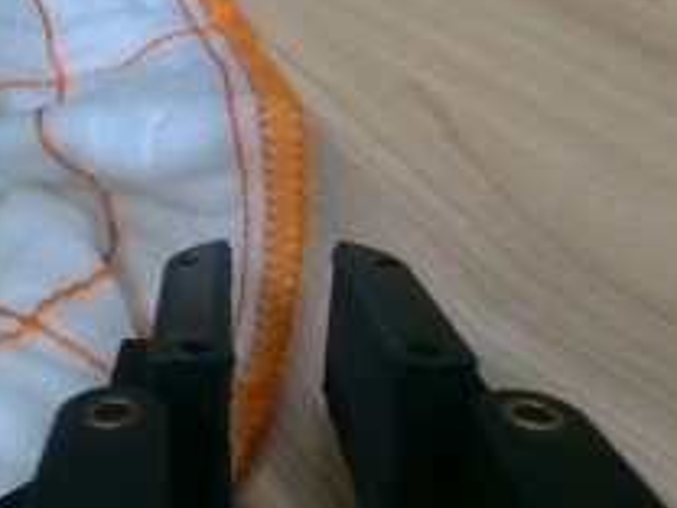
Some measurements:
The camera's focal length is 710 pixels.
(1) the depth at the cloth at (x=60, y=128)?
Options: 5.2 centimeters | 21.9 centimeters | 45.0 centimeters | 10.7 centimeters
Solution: 10.7 centimeters
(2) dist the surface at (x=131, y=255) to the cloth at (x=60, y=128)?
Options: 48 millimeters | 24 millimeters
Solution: 24 millimeters
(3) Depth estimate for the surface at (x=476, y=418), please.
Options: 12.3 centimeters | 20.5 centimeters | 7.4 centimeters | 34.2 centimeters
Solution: 7.4 centimeters
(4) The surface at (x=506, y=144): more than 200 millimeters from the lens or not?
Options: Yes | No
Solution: No
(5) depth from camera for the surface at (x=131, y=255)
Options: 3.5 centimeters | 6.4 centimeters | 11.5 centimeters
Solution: 11.5 centimeters
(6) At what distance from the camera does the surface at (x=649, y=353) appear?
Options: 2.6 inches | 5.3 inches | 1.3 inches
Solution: 5.3 inches
